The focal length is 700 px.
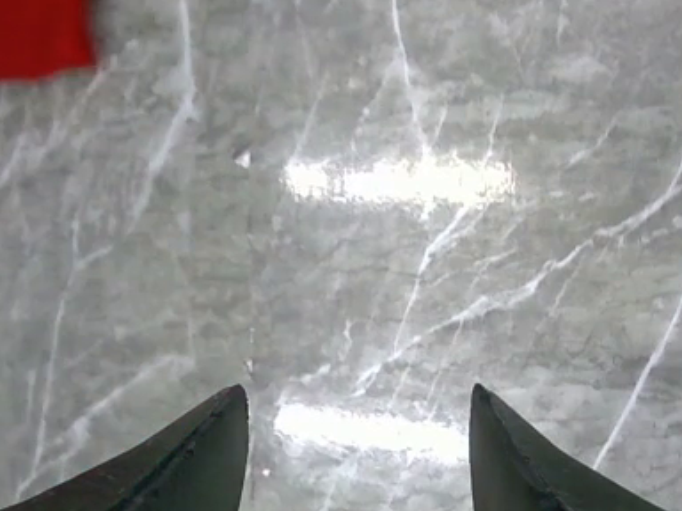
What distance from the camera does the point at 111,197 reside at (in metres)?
0.384

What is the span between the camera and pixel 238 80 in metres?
0.350

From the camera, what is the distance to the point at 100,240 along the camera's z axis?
0.388m

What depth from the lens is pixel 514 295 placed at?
0.991ft

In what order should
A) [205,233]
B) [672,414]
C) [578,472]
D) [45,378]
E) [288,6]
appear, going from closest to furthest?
[578,472]
[672,414]
[288,6]
[205,233]
[45,378]

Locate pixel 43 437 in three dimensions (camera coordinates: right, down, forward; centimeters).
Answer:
(-17.6, 10.8, 41.3)

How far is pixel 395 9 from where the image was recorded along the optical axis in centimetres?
31.8

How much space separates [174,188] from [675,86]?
23.8cm

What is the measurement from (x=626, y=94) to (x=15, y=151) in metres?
0.323

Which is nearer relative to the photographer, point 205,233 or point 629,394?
point 629,394

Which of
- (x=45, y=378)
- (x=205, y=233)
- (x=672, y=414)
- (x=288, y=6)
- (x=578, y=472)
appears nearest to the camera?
(x=578, y=472)

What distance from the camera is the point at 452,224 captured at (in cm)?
31.2

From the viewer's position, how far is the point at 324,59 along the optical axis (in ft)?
1.089

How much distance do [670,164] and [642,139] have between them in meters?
0.015

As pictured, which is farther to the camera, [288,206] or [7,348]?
[7,348]

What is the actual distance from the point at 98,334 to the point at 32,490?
11.5cm

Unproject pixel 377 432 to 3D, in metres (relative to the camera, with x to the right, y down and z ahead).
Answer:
(0.018, 0.085, 0.330)

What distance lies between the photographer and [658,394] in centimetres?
28.0

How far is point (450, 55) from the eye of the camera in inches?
12.16

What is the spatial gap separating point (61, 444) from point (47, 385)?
0.035m

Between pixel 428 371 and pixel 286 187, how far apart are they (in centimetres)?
11.1

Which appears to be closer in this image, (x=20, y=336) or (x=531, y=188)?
(x=531, y=188)

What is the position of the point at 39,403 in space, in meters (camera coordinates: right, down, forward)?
(-0.177, 0.088, 0.413)
